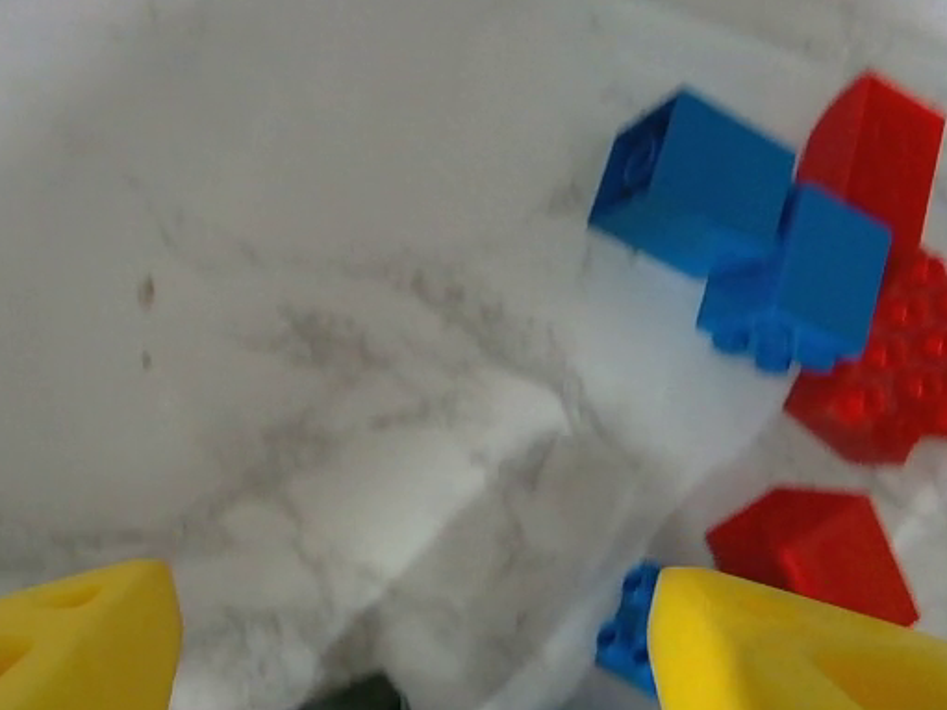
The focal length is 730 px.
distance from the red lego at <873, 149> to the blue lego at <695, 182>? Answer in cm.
7
